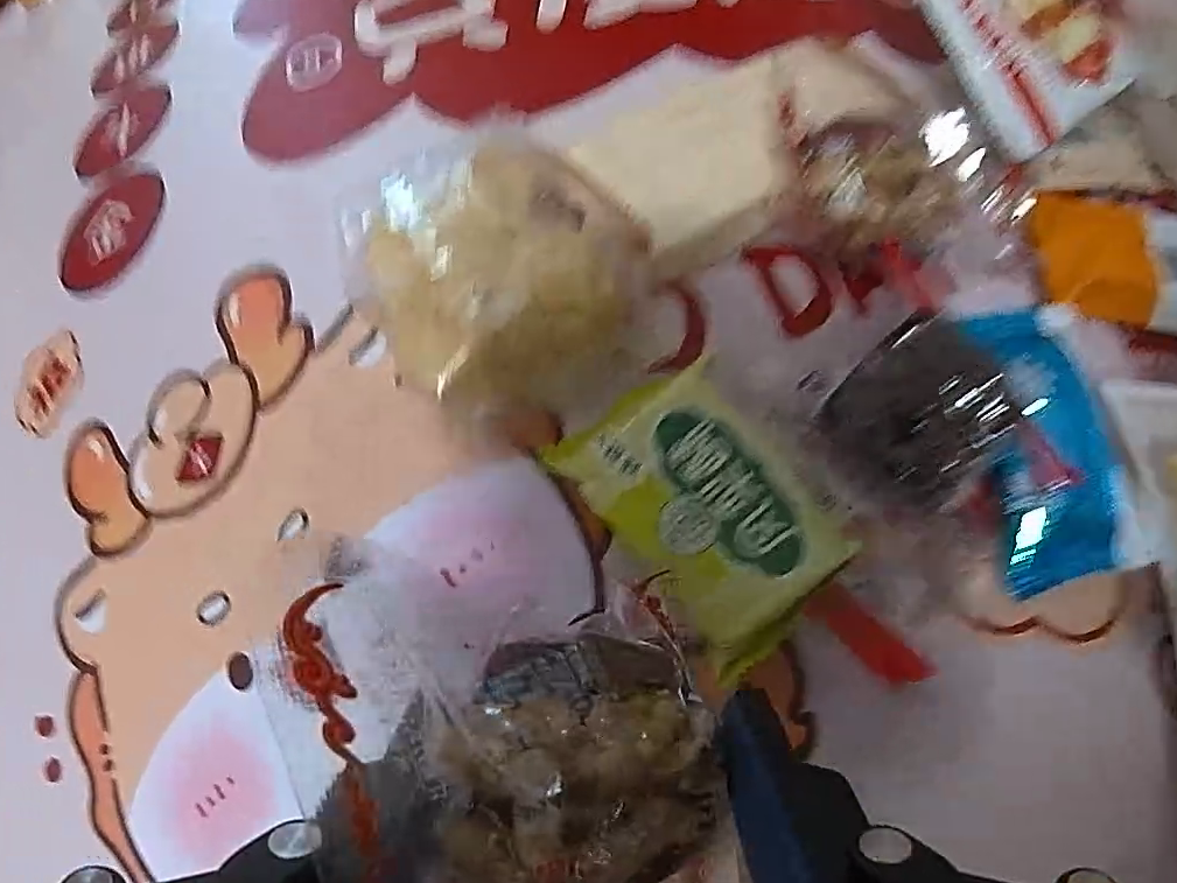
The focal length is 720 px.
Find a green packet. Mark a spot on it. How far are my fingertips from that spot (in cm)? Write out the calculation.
Where the fingertips would meet: at (578, 713), depth ≈ 13.1 cm
Green packet: at (678, 476), depth ≈ 15.5 cm
Ahead = object depth - fingertip depth = 15.5 - 13.1 = 2.4 cm
Right of the fingertips ≈ 2.2 cm
Down from the fingertips ≈ -4.6 cm
Straight-line distance = √(ahead² + right² + down²) = √(2.4² + 2.2² + (-4.6)²) = 5.6 cm
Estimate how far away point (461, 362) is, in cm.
15.5
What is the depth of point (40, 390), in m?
0.197
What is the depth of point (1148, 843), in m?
0.137
